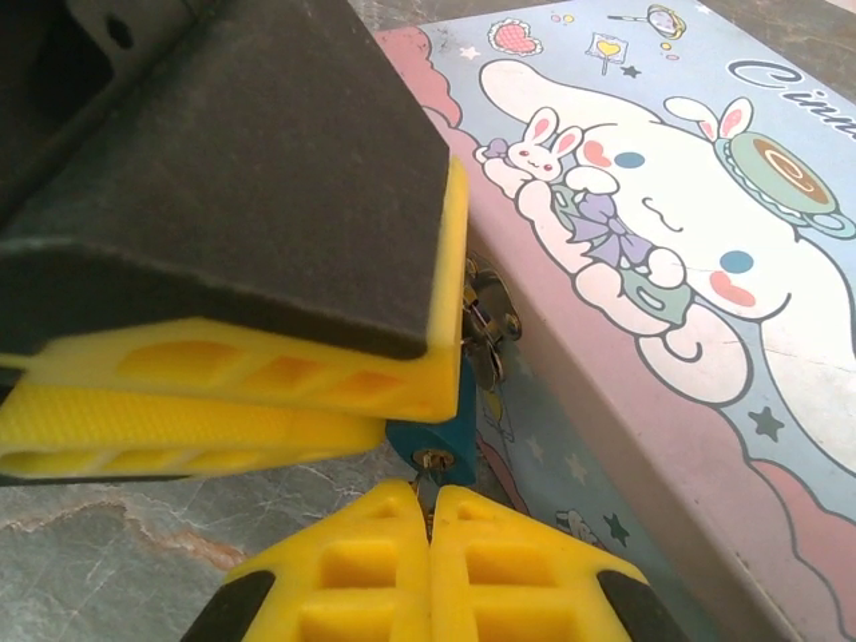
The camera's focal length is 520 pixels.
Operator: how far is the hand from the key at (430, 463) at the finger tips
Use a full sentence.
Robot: Distance from the claw tips to the key at (430, 463) is estimated at 0.5 inches.
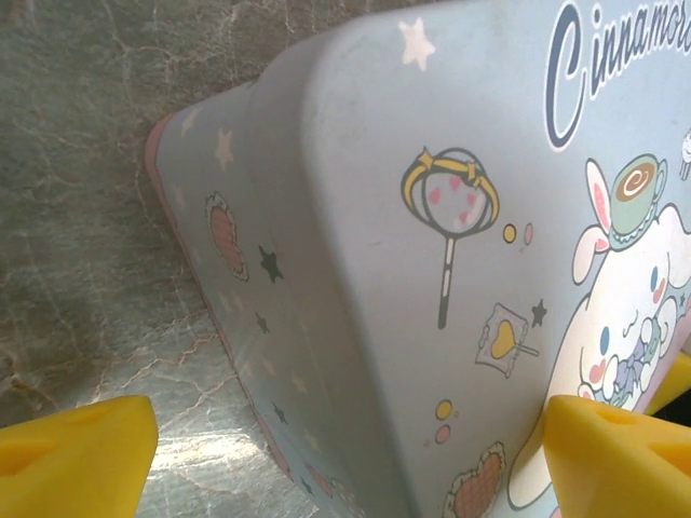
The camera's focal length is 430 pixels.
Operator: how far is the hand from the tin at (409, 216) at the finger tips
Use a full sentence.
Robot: Distance from the claw tips to the tin at (409, 216) is estimated at 2.2 inches.
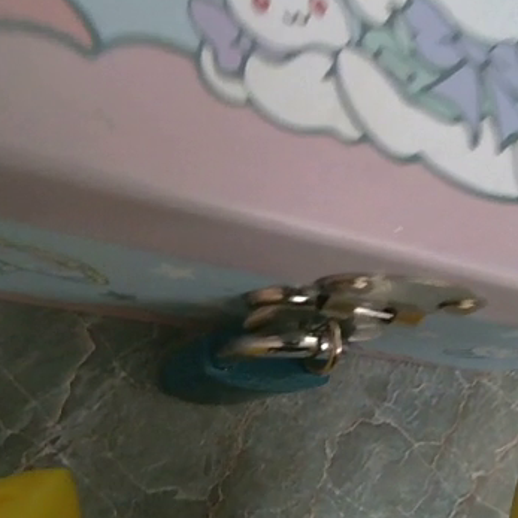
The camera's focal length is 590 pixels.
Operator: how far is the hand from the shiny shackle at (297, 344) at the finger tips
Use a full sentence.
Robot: Distance from the claw tips to the shiny shackle at (297, 344) is estimated at 1.0 inches.
